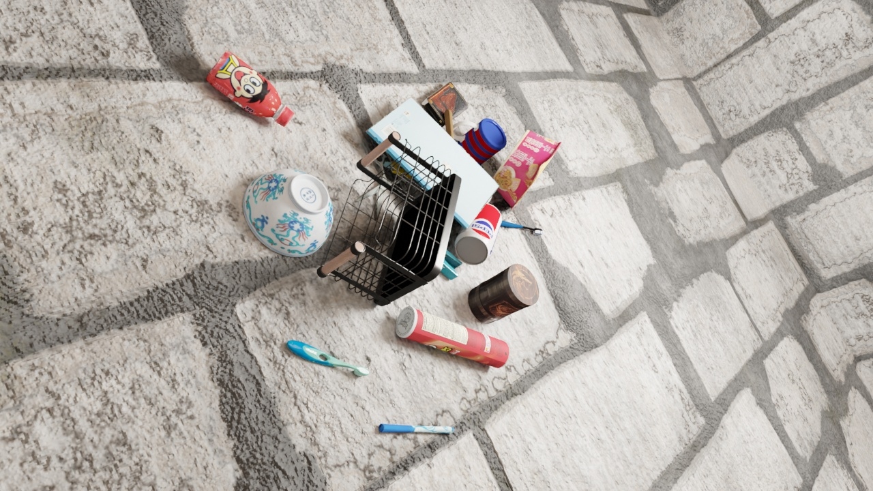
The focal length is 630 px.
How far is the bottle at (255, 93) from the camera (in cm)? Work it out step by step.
Edges: (215, 64), (289, 121)
Actual size parallel to the image plane ≈ 14.9 cm
Size in the image = √((289 - 215)² + (121 - 64)²) = 93 px
Distance = focal length · actual size / size in the image = 630 · 14.9 / 93 = 100.9 cm
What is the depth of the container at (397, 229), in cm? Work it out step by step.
Edges: (422, 157), (368, 299)
Actual size parallel to the image plane ≈ 24.0 cm
Size in the image = √((422 - 368)² + (299 - 157)²) = 152 px
Distance = focal length · actual size / size in the image = 630 · 24.0 / 152 = 99.5 cm
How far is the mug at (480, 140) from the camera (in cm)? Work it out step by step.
Edges: (469, 154), (501, 127)
Actual size parallel to the image plane ≈ 9.0 cm
Size in the image = √((501 - 469)² + (154 - 127)²) = 42 px
Distance = focal length · actual size / size in the image = 630 · 9.0 / 42 = 135.0 cm
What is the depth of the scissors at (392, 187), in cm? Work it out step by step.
Edges: (357, 162), (399, 216)
Actual size parallel to the image plane ≈ 12.4 cm
Size in the image = √((399 - 357)² + (216 - 162)²) = 68 px
Distance = focal length · actual size / size in the image = 630 · 12.4 / 68 = 114.9 cm
